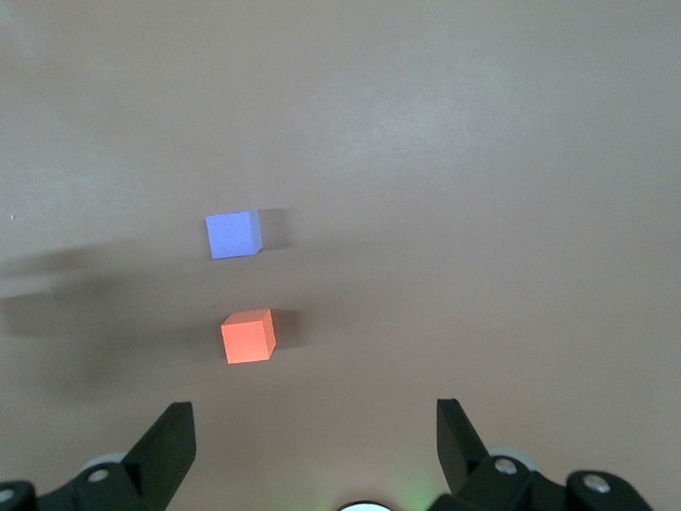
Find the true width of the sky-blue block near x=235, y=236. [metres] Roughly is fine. 0.07 m wide.
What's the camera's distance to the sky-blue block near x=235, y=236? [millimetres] It's roughly 566 mm from the lens.
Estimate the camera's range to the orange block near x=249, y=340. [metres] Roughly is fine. Somewhere near 0.60 m.
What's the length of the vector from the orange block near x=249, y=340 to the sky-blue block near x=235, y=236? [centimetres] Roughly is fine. Estimated: 15 cm.
